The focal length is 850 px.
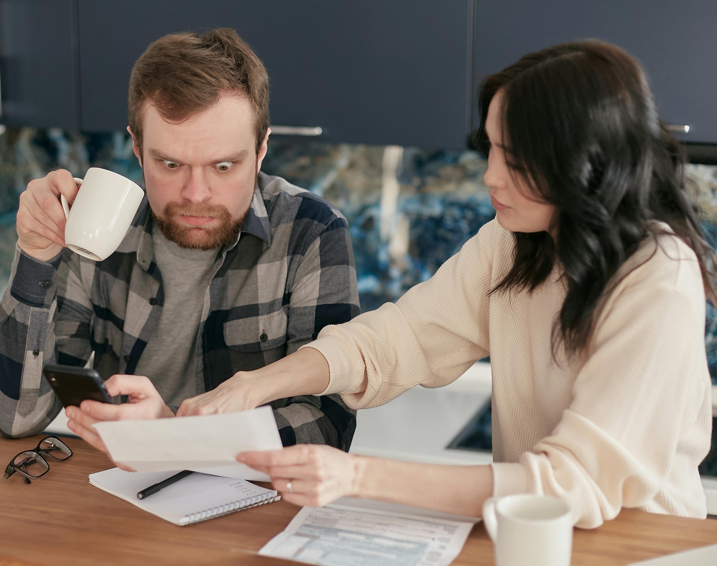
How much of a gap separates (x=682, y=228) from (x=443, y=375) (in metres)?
0.50

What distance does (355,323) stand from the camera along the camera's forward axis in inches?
57.6

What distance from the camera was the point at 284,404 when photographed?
156cm

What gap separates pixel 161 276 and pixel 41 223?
0.31m

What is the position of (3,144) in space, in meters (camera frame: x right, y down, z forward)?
(-1.20, -0.47, 2.87)

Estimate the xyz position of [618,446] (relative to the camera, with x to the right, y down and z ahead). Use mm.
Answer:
(319, 201, 1048)

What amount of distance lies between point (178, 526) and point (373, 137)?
136 cm

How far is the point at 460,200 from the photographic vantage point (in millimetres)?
2630

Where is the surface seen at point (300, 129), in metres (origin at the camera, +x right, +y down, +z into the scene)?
(-0.15, -0.41, 2.26)

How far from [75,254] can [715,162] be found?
58.5 inches

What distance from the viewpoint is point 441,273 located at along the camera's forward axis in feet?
4.90

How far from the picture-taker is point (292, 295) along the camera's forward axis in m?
1.64

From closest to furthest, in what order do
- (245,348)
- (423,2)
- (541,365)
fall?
(541,365), (245,348), (423,2)

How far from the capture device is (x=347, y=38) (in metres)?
2.20

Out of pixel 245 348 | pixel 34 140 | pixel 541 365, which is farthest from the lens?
pixel 34 140

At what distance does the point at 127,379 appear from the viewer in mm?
1217

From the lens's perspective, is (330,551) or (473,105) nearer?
(330,551)

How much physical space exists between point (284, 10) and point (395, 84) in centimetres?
36

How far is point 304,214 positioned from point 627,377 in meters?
0.81

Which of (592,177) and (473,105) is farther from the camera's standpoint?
(473,105)

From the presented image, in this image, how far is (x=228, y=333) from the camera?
5.46 ft

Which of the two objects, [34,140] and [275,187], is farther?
[34,140]

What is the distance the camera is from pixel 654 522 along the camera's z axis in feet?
3.70
